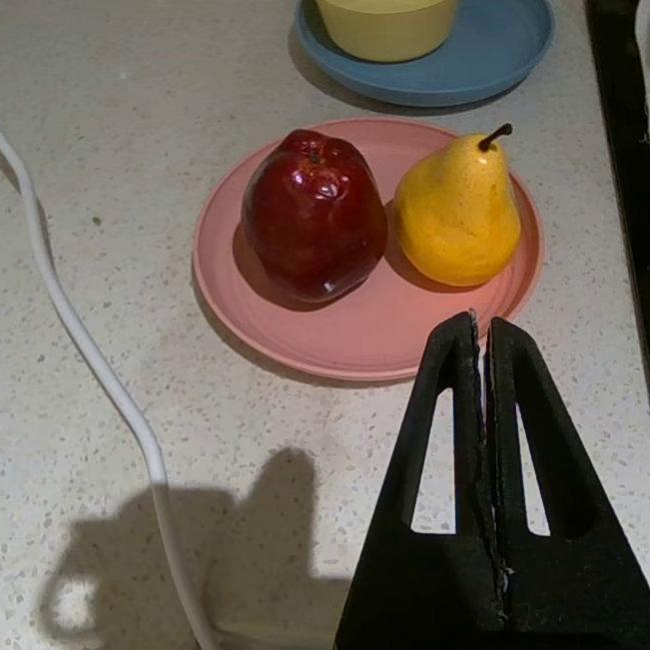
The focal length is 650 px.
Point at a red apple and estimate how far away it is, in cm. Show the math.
Pixel: (313, 216)
Edge pixels: (275, 149), (356, 285)
Size in the image = sqrt((356 - 275)**2 + (285 - 149)**2) = 158 px
Physical size ~ 7.4 cm
Distance from the camera = focal length * physical size / size in the image = 650 * 7.4 / 158 = 30.4 cm
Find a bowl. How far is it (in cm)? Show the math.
Pixel: (388, 31)
Edge pixels: (327, 31), (449, 31)
Size in the image = 449 - 327 = 122 px
Physical size ~ 8.3 cm
Distance from the camera = focal length * physical size / size in the image = 650 * 8.3 / 122 = 44.2 cm
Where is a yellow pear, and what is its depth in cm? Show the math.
Pixel: (454, 196)
Edge pixels: (450, 142), (463, 285)
Size in the image = sqrt((463 - 450)**2 + (285 - 142)**2) = 144 px
Physical size ~ 7.2 cm
Distance from the camera = focal length * physical size / size in the image = 650 * 7.2 / 144 = 32.5 cm
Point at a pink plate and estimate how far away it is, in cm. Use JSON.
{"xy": [352, 337], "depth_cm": 33.3}
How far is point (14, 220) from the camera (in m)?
0.373
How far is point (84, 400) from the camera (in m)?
0.314
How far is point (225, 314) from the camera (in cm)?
32.0
